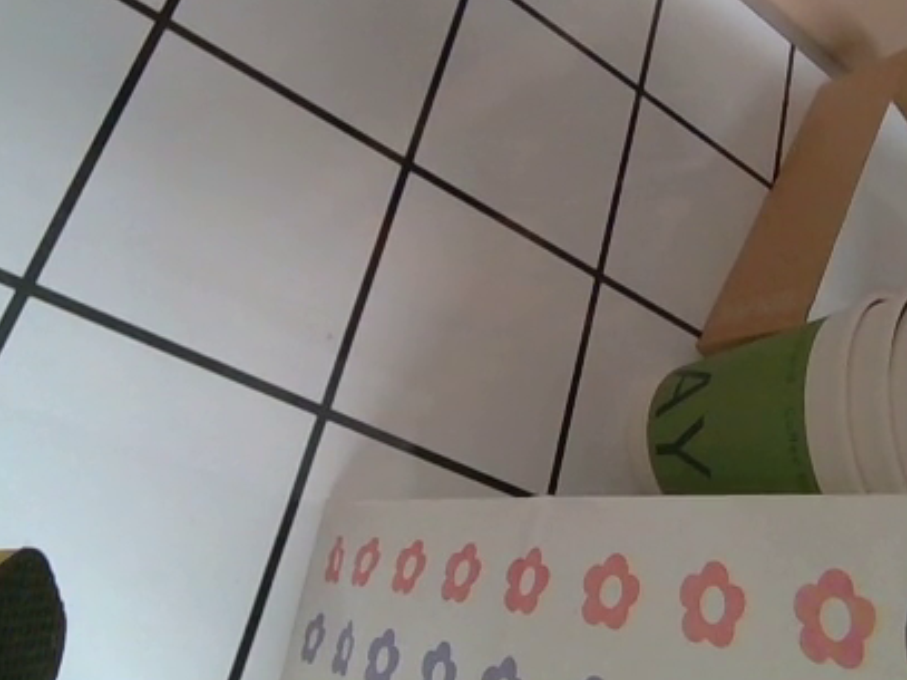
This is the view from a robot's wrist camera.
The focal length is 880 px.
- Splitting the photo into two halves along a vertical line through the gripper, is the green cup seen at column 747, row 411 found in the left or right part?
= right
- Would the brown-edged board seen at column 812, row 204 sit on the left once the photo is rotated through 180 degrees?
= yes
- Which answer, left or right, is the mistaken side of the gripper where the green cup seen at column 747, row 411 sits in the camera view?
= left
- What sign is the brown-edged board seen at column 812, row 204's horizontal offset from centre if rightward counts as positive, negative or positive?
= positive
